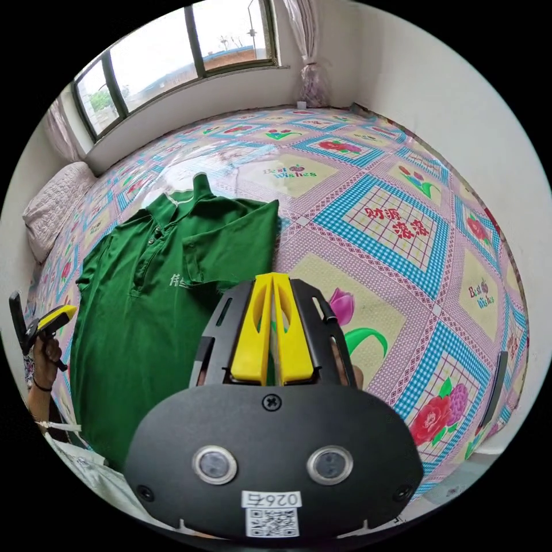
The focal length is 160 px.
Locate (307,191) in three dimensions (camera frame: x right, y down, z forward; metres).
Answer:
(0.070, -0.208, 0.341)

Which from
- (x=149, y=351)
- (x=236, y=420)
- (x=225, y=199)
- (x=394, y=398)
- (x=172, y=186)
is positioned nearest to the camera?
(x=236, y=420)

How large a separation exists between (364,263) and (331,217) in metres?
0.114

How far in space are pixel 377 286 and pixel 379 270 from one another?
0.032m

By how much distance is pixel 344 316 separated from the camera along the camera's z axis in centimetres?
21.7

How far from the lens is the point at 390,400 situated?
0.522 ft

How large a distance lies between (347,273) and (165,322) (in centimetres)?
31.7

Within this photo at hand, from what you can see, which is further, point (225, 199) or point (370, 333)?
point (225, 199)

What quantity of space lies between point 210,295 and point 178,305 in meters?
0.062

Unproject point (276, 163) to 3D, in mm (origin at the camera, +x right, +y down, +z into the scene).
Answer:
(-3, -351, 414)

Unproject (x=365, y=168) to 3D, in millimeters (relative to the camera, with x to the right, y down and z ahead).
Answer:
(272, -341, 381)

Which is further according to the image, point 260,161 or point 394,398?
point 260,161

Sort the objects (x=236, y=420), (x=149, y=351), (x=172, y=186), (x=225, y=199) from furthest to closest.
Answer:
(x=172, y=186), (x=225, y=199), (x=149, y=351), (x=236, y=420)

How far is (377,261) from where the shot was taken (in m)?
0.250

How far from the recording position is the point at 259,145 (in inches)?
19.53

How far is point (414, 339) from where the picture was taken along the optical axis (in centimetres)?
19.0

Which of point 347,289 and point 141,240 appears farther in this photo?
point 141,240

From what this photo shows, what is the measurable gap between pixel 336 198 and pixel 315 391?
0.372 metres

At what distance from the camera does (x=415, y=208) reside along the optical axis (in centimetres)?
30.1

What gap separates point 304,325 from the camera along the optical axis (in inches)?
3.15

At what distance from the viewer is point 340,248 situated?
0.267 metres

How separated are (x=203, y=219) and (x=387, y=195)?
452mm

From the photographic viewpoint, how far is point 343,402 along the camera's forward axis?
43mm
